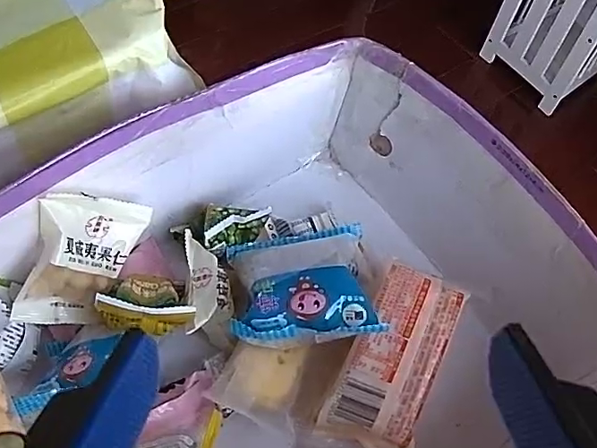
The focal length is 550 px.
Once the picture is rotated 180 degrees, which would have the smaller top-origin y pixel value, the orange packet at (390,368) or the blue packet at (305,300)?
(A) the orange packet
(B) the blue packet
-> A
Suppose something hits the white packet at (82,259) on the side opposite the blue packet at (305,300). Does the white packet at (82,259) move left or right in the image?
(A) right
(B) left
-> A
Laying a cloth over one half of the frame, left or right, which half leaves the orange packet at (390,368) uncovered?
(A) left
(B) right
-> A
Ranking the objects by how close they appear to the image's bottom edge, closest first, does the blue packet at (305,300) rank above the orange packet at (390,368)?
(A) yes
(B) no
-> B
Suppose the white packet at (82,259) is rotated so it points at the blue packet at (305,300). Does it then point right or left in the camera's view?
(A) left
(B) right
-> B
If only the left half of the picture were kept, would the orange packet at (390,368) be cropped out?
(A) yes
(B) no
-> A
